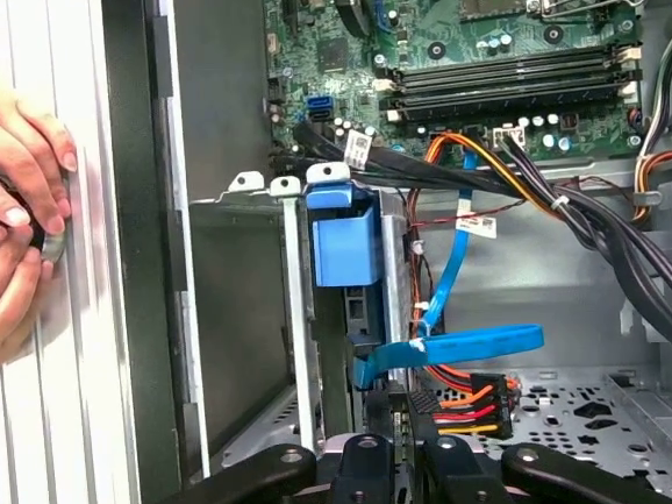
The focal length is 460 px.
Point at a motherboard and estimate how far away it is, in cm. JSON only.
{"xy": [401, 47], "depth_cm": 31.2}
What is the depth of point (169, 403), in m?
0.17
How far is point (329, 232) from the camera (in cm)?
17.9
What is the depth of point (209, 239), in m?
0.23
